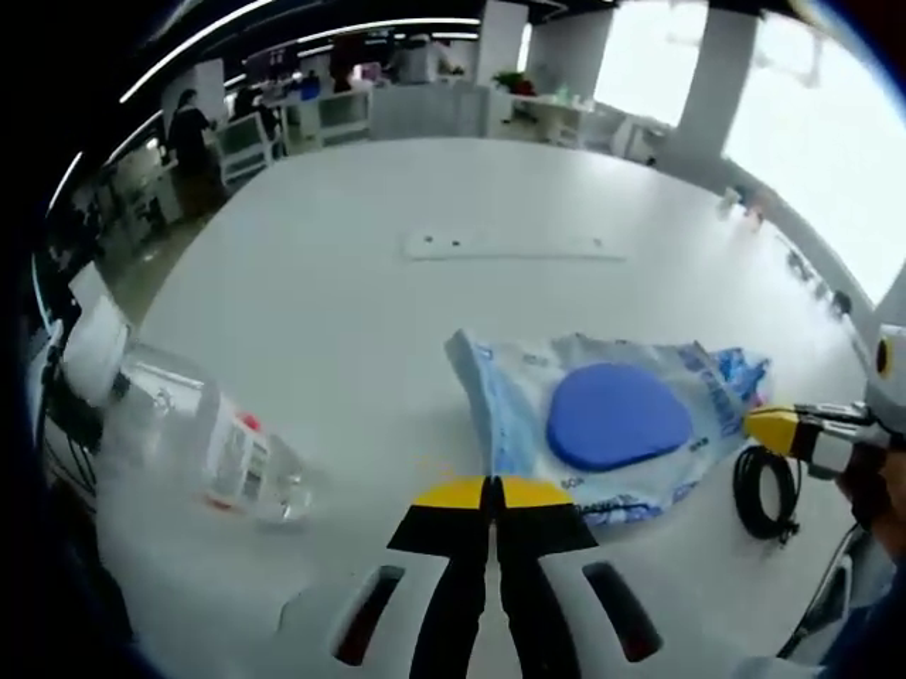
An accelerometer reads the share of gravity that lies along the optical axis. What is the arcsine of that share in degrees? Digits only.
51
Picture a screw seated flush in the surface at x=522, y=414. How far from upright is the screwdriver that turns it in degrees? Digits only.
19
